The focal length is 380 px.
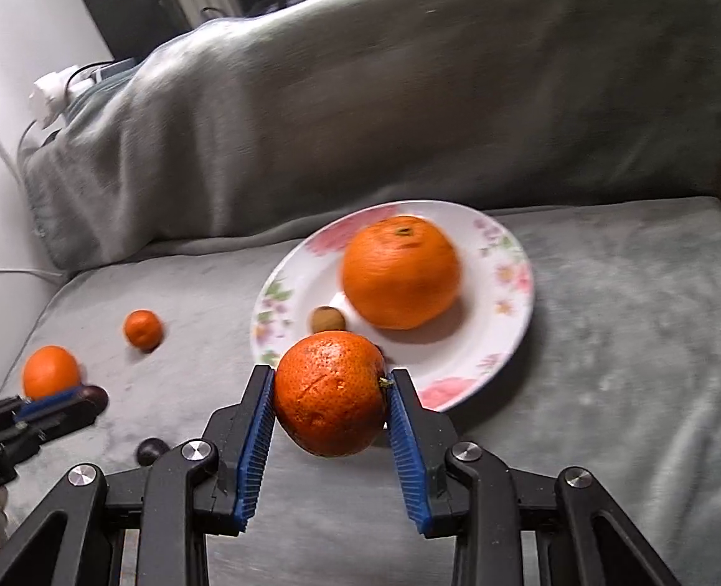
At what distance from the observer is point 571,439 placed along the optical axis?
0.163m

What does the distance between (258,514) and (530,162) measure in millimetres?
301

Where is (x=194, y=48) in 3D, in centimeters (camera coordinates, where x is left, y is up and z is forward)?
(13.2, 20.0, 24.6)

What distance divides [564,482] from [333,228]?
0.830 feet

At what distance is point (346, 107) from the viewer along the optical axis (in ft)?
0.846

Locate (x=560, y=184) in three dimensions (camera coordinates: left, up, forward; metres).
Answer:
(-0.161, 0.084, 0.268)

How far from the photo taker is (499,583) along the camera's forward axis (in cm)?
4.5

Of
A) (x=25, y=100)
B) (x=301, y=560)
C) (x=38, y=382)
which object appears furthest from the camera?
(x=25, y=100)

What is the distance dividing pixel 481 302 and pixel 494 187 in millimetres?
113

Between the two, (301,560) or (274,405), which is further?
(301,560)

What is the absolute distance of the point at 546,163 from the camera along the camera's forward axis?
0.259 metres

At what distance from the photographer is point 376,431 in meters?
0.110

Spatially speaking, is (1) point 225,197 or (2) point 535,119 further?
(1) point 225,197

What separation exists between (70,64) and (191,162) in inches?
17.94

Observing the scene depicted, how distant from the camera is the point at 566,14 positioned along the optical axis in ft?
0.564

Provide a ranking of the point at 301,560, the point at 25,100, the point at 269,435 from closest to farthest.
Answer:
1. the point at 269,435
2. the point at 301,560
3. the point at 25,100

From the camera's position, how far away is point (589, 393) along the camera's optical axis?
0.176 meters

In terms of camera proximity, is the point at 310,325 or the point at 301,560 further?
the point at 310,325

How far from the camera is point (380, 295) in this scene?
21.0 centimetres

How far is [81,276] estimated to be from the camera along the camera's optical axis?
45.2cm

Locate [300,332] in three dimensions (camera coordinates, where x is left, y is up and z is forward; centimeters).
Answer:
(4.0, -2.7, 25.3)

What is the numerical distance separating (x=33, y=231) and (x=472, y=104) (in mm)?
611

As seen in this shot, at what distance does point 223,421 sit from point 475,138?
0.844 ft
